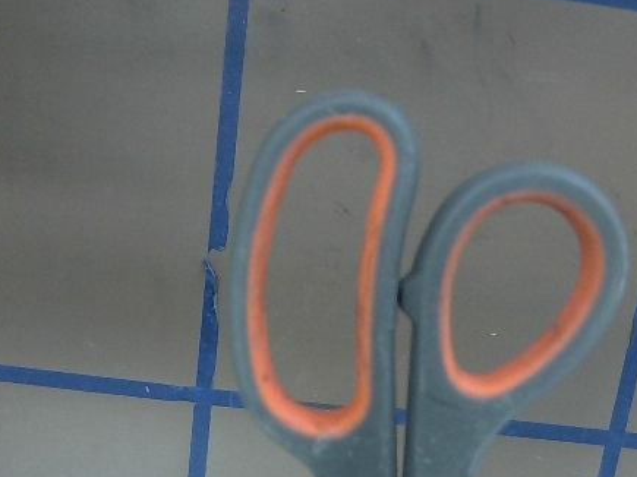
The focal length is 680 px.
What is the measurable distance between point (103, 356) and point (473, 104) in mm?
241

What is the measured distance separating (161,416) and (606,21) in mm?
317

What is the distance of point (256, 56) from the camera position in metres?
0.352

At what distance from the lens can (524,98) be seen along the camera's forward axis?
353 millimetres

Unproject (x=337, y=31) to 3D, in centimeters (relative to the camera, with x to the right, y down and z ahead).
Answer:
(1.0, -10.4, 35.0)

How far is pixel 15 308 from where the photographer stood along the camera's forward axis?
14.70 inches

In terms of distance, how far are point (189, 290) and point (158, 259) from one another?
0.076ft

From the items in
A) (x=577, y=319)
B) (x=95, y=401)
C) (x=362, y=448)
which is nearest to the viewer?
(x=362, y=448)

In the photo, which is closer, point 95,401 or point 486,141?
point 486,141

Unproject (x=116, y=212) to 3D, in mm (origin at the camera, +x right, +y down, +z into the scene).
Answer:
(-106, -13, 365)

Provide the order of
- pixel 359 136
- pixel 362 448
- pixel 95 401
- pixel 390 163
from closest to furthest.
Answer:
pixel 362 448 → pixel 390 163 → pixel 359 136 → pixel 95 401

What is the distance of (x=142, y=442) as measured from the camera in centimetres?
38.5

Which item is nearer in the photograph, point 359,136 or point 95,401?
point 359,136

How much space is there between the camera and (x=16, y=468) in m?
0.388

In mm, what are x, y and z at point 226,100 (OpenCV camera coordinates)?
(-47, -71, 355)

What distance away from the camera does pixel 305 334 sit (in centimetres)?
37.4

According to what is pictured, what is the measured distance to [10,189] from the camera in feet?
1.192

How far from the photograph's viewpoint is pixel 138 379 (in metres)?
0.379

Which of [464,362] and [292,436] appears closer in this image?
[292,436]

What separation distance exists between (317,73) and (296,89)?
0.013 metres

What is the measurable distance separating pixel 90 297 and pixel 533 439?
0.262 metres

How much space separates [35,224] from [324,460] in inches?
10.95

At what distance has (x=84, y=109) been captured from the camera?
0.357m
